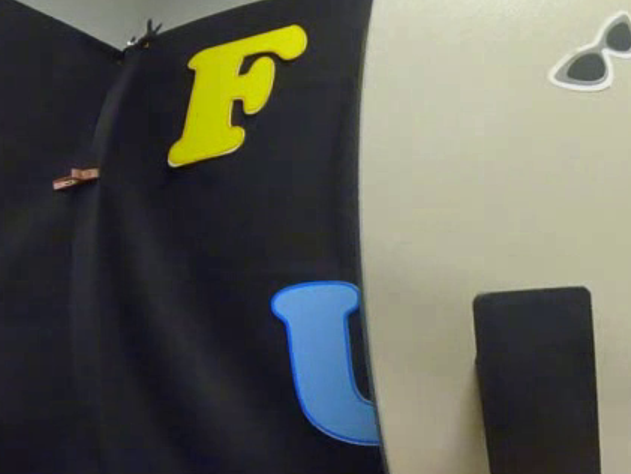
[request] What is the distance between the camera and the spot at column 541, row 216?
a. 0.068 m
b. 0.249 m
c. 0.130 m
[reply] c
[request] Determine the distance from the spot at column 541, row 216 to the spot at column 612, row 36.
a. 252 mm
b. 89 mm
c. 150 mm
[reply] b
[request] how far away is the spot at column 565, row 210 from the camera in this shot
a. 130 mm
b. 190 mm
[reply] a
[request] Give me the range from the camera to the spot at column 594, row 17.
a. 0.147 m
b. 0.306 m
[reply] a
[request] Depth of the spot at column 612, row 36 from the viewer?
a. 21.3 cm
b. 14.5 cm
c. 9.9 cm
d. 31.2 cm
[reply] b
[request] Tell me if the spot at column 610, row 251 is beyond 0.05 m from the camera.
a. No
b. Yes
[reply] b
